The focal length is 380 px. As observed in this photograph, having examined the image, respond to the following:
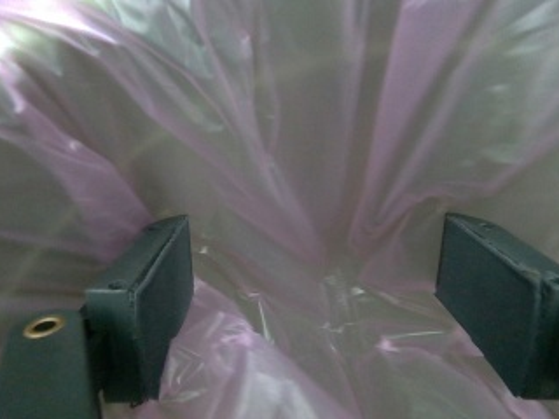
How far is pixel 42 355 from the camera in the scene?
0.179ft

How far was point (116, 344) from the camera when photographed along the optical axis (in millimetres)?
67

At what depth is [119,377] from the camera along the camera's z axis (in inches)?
2.71

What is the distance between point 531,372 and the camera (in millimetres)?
71

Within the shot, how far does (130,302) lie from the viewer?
6.5 cm

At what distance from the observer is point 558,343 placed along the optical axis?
69 millimetres
